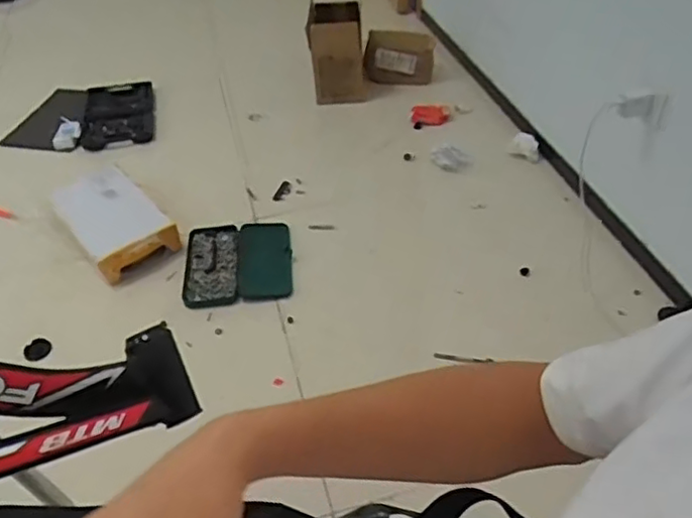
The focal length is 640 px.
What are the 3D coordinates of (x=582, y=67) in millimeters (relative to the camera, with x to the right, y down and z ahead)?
(462, -376, 1255)

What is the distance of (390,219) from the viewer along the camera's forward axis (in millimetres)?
1601

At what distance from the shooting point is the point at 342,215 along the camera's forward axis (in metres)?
1.590

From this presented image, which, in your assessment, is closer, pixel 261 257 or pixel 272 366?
pixel 272 366

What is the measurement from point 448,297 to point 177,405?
782mm

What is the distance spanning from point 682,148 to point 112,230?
1308mm

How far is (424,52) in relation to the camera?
6.215 feet

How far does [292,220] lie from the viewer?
61.67 inches

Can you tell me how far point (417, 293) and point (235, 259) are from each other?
0.425m

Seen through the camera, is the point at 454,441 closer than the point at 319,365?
Yes

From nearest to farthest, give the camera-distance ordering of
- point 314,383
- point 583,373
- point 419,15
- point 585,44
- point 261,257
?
point 583,373, point 585,44, point 314,383, point 261,257, point 419,15

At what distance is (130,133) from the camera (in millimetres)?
1872

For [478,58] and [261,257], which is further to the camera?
[478,58]

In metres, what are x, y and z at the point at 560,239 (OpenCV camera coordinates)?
(0.504, -0.046, 1.510)

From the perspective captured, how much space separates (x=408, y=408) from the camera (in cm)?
39.2

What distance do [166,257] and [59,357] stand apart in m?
0.314

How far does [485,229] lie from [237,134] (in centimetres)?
76.3

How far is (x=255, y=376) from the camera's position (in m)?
1.269

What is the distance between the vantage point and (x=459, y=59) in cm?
192.8

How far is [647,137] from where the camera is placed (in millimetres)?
1291

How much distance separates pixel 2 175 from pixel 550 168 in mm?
1425

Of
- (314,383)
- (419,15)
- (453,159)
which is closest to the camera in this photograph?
(314,383)

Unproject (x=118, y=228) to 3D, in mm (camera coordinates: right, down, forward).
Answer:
(-569, -77, 1607)
